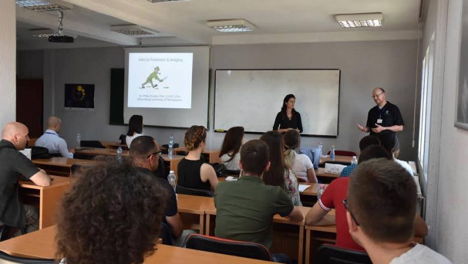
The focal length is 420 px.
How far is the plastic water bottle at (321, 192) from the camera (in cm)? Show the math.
Endpoints: (321, 183), (319, 199)
True span ≈ 13.0 cm
Apparent span = √((321 - 319)² + (199 - 183)²) = 16 px
Depth = focal length · true span / apparent span = 420 · 13.0 / 16 = 341.2 cm
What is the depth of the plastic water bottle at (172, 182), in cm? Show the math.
Endpoints: (174, 172), (174, 191)
True span ≈ 15.7 cm
Apparent span = 191 - 172 = 19 px
Depth = focal length · true span / apparent span = 420 · 15.7 / 19 = 347.1 cm
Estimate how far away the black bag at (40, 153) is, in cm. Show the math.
Endpoints: (31, 156), (50, 155)
True span ≈ 26.0 cm
Apparent span = √((50 - 31)² + (156 - 155)²) = 19 px
Depth = focal length · true span / apparent span = 420 · 26.0 / 19 = 574.7 cm
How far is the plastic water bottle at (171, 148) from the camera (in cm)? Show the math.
Endpoints: (171, 134), (170, 159)
True span ≈ 35.9 cm
Apparent span = √((171 - 170)² + (159 - 134)²) = 25 px
Depth = focal length · true span / apparent span = 420 · 35.9 / 25 = 603.1 cm
